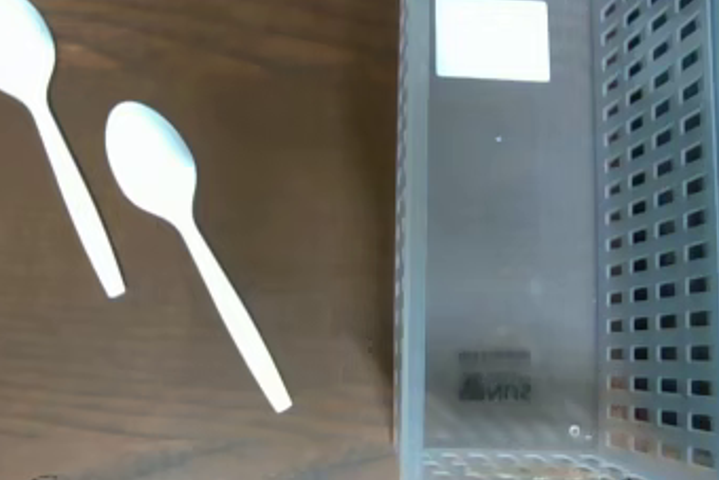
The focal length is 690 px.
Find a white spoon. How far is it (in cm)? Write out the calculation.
Pixel: (146, 149)
Endpoints: (122, 105), (275, 409)
Size in pixels = sqrt((275 - 122)^2 + (409 - 105)^2) = 340 px
Real size ≈ 16.6 cm
Distance from the camera = focal length * real size / size in pixels = 690 * 16.6 / 340 = 33.7 cm
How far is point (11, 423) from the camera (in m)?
0.315
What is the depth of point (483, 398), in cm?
33.7
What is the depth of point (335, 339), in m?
0.334
